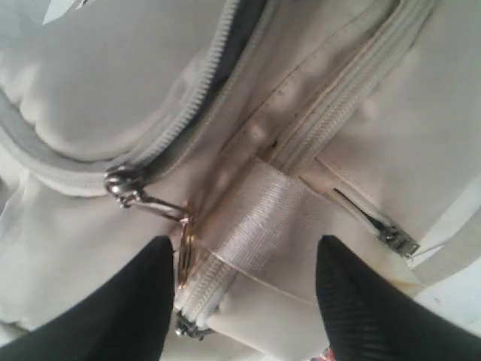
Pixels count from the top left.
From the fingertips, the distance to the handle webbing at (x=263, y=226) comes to 1.9 cm.
